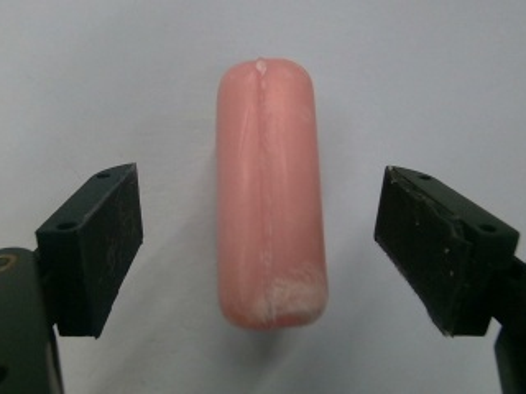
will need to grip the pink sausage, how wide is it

Around 2.8 centimetres across.

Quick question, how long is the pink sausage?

7.5 centimetres or so.

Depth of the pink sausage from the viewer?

The camera is 9.5 centimetres from the pink sausage.

